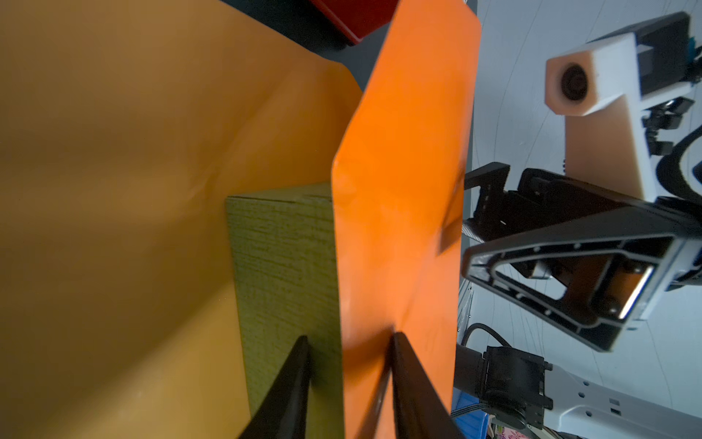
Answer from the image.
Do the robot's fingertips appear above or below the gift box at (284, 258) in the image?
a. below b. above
a
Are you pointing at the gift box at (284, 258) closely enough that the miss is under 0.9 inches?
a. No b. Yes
a
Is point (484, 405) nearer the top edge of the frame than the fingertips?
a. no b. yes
a
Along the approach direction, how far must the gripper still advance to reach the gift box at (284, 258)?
0.010 metres.
